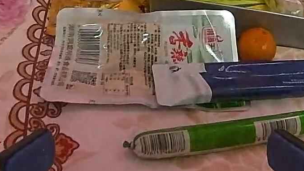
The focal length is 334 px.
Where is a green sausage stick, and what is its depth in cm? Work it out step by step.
Pixel: (227, 133)
Opposite edges: (225, 121), (228, 149)
Size in the image = √((228 - 225)² + (149 - 121)²) = 28 px
Real size ≈ 1.8 cm
Distance = focal length × real size / size in the image = 334 × 1.8 / 28 = 21.5 cm
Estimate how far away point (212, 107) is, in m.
0.24
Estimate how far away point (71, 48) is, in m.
0.27
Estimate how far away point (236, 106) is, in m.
0.24
